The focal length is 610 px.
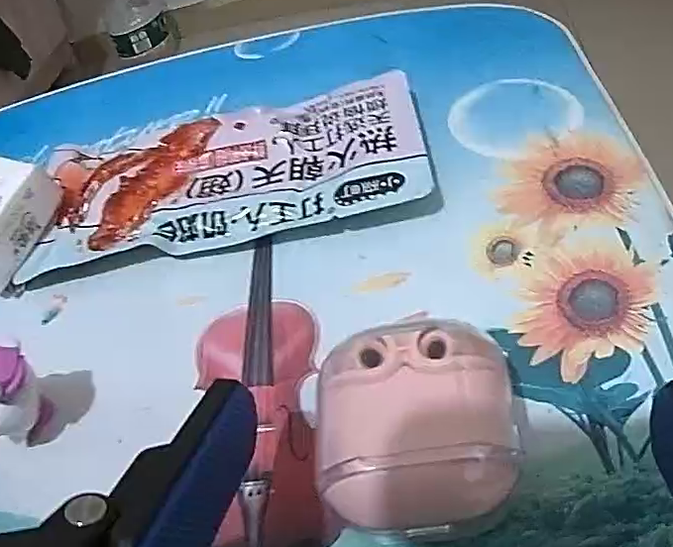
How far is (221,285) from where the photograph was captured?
18.7cm

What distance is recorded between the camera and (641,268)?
15.4 cm

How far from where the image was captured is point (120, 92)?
296 mm

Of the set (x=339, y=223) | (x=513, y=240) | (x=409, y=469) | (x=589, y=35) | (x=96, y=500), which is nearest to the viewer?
(x=96, y=500)

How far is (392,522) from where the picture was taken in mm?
108

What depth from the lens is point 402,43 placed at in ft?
0.867

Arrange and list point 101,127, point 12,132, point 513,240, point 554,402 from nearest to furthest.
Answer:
point 554,402, point 513,240, point 101,127, point 12,132

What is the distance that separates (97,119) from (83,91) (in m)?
0.045

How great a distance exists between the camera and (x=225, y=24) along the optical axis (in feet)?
5.145

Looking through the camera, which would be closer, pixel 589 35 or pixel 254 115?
pixel 254 115

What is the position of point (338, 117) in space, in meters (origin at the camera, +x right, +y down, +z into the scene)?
(0.000, -0.056, 0.216)

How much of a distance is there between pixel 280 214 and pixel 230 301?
3.3 centimetres

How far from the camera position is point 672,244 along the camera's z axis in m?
0.156

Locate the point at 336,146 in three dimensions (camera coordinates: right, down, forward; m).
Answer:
(-0.001, -0.044, 0.207)

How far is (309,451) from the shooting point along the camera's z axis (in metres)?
0.144

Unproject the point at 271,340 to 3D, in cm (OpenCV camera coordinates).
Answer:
(-1.8, 1.9, 16.9)

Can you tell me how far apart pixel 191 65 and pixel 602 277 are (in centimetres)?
23.3

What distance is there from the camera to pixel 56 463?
157 mm

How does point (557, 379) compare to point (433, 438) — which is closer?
point (433, 438)

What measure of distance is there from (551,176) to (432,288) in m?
0.058

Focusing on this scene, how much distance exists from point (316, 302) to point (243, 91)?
0.438ft

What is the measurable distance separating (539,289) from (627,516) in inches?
2.66
